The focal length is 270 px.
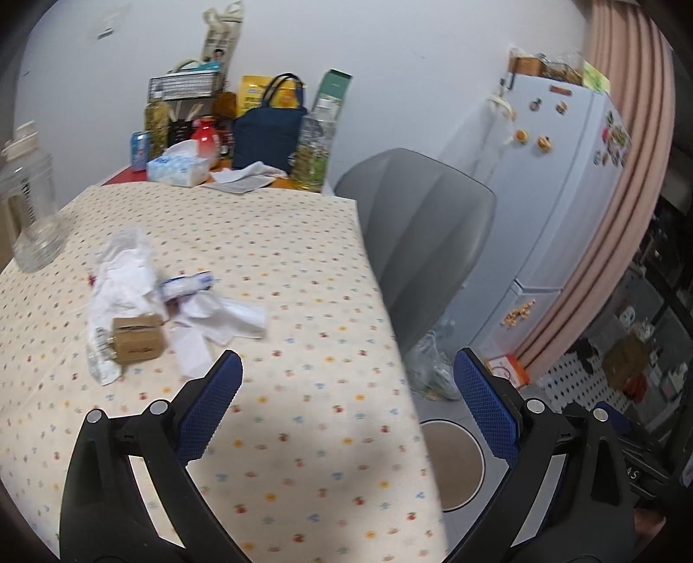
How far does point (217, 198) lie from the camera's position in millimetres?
483

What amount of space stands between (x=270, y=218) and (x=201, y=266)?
182 millimetres

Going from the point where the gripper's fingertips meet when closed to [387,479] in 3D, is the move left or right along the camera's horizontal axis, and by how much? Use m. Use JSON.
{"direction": "right", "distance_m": 0.034}

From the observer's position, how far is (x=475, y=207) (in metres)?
0.555

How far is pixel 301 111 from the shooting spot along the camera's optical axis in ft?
1.948

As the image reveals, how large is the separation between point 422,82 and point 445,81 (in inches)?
4.44

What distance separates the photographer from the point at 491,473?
0.780m

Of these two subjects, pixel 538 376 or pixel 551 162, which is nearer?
pixel 551 162

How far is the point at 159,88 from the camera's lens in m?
0.548

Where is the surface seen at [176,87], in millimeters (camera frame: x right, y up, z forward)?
(-556, 622, 571)

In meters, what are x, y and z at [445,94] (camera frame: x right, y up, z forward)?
(0.418, 0.776, 0.877)

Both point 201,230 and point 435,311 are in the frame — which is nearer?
point 201,230

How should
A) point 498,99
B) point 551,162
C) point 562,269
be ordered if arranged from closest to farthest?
point 551,162 < point 498,99 < point 562,269

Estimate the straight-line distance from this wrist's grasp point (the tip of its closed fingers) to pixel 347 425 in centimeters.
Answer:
12.0

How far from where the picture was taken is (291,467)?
16.3cm

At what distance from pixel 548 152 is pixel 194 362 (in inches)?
45.40

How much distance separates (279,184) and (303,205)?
0.150m

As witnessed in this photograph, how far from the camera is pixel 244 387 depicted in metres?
0.209

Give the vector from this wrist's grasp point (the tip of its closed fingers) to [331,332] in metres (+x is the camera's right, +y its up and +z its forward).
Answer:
(-0.016, -0.026, 0.160)

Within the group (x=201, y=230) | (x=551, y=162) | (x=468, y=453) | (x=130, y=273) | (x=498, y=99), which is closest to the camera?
(x=130, y=273)

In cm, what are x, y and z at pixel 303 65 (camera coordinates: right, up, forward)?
(-15.6, 77.0, 73.5)

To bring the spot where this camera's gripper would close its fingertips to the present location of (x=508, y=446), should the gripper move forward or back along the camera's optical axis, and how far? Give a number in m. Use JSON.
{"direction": "back", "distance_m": 0.074}

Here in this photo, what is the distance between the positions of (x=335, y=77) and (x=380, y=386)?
93.8 cm

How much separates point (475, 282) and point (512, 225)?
0.319m

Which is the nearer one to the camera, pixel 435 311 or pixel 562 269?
pixel 435 311

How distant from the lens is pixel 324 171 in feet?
2.038

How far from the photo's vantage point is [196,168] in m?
0.489
